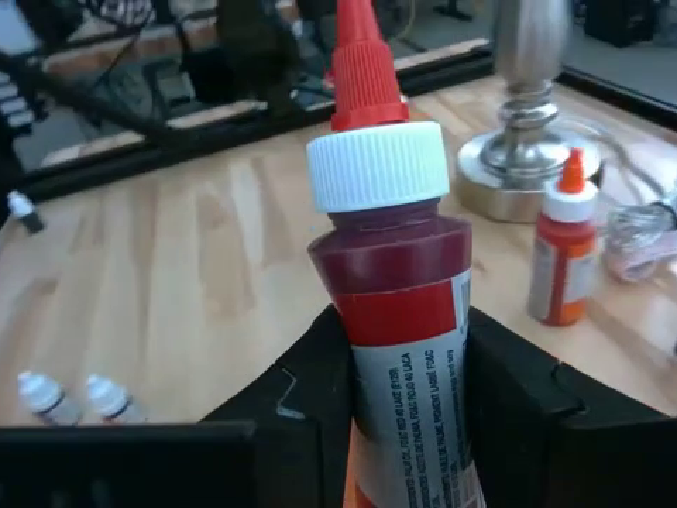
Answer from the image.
From the camera, how far is the red food coloring bottle at x=392, y=305?
1. 5.5 cm 2. 8.1 cm
=> 2. 8.1 cm
checking depth order, the point at x=277, y=378 or the point at x=497, y=267 nearer the camera?
1. the point at x=277, y=378 2. the point at x=497, y=267
=> 1. the point at x=277, y=378
Is the point at x=223, y=37 farther from the camera than the point at x=484, y=82, or is it the other way around?
1. the point at x=484, y=82 2. the point at x=223, y=37
=> 1. the point at x=484, y=82
